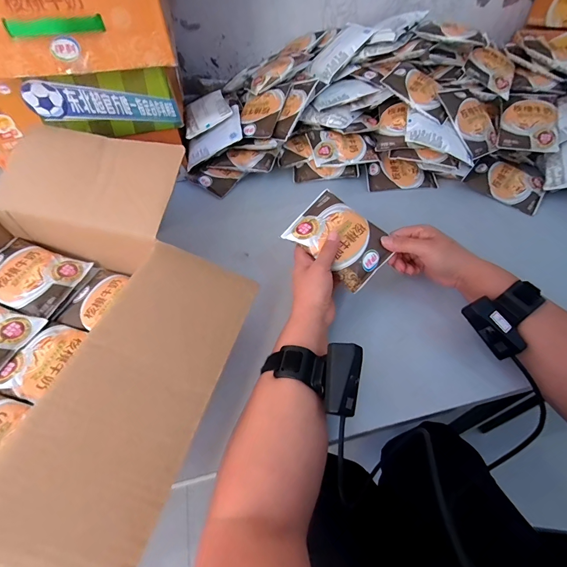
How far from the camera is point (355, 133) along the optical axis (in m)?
0.602

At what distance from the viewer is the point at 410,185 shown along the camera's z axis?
591 millimetres

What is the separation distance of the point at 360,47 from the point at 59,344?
27.53 inches

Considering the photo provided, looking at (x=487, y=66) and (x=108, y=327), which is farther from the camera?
(x=487, y=66)

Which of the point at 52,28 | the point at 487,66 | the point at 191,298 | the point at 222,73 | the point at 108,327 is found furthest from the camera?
the point at 222,73

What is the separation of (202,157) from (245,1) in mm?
366

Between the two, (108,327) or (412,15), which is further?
(412,15)

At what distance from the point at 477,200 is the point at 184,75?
2.261ft

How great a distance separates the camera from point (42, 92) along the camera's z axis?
499 millimetres

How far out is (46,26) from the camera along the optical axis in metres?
0.410

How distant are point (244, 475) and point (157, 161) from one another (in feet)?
1.196

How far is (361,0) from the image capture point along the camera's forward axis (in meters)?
0.713

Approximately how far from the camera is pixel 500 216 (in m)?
0.561

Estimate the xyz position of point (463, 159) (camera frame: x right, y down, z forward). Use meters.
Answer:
(0.309, -0.214, 0.537)

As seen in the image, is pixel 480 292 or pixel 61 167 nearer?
pixel 480 292

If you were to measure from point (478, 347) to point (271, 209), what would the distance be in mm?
393

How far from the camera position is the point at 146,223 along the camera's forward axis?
400mm

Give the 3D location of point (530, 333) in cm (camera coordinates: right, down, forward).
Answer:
(27.5, 5.5, 34.7)

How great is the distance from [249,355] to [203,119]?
456 millimetres

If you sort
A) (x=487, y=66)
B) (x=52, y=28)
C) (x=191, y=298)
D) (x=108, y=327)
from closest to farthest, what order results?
1. (x=108, y=327)
2. (x=191, y=298)
3. (x=52, y=28)
4. (x=487, y=66)

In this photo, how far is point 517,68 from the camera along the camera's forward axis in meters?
0.584

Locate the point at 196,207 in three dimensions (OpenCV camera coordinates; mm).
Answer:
(-159, -141, 598)

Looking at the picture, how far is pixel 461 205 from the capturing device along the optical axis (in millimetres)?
586
